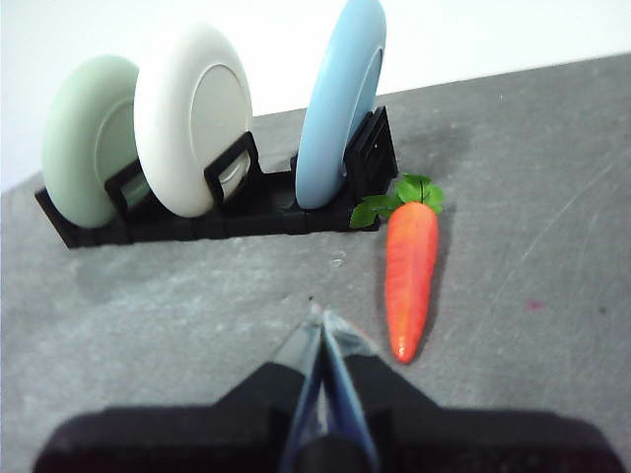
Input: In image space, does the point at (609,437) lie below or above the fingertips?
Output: below
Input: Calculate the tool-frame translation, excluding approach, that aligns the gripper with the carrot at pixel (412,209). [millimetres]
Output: 71 mm right; 35 mm down
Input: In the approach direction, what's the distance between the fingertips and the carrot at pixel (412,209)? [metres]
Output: approx. 0.22 m
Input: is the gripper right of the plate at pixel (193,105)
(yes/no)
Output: yes
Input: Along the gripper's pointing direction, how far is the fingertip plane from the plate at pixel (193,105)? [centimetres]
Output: approx. 31 cm
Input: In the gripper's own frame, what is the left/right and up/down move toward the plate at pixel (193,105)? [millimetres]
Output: 117 mm left; 35 mm up
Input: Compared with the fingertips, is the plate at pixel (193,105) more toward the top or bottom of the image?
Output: top
